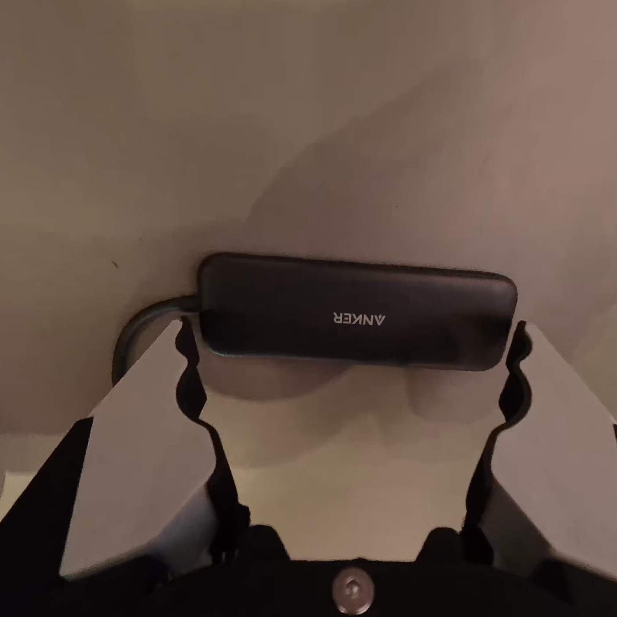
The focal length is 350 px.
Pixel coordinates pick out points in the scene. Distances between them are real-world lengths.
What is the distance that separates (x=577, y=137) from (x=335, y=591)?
0.155 metres

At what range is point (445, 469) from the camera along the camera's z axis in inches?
6.30

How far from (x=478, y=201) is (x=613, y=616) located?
0.405 feet

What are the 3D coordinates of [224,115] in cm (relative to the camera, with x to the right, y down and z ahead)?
(-2.6, -6.4, 13.2)

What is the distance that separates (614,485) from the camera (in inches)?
2.27

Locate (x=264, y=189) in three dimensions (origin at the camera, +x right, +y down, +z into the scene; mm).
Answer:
(-14, -42, 136)

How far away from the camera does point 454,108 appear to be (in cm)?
12.3

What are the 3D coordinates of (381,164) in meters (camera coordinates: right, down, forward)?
(0.028, -0.050, 0.130)

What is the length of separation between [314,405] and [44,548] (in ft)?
0.356

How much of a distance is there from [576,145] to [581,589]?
138 mm

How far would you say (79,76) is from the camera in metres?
0.133

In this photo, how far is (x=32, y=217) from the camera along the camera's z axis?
0.481ft

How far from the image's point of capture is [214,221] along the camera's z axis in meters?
0.141

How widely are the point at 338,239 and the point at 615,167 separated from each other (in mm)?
104

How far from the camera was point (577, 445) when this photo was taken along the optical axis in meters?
0.067

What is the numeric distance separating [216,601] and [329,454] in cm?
12.4

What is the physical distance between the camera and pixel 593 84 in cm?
11.7

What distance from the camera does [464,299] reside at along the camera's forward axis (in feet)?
0.413
